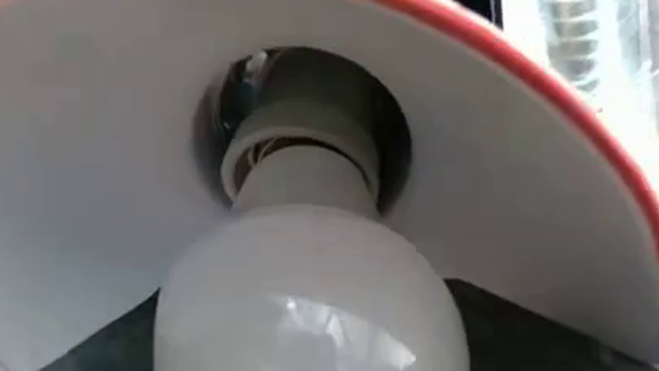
farther from camera (the spot at (10,257) vs the spot at (120,360)):
spot at (10,257)
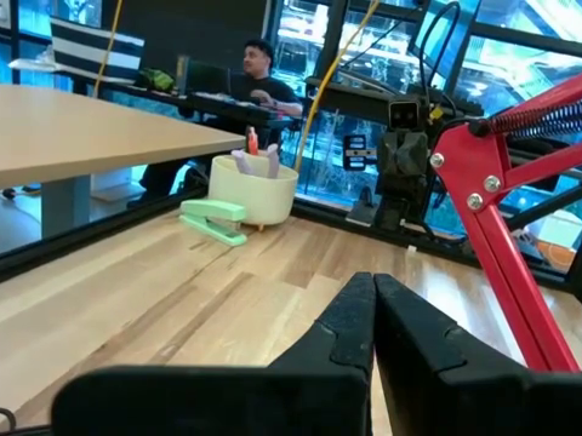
farther from camera (the spot at (118,280) vs the spot at (41,81)):
spot at (41,81)
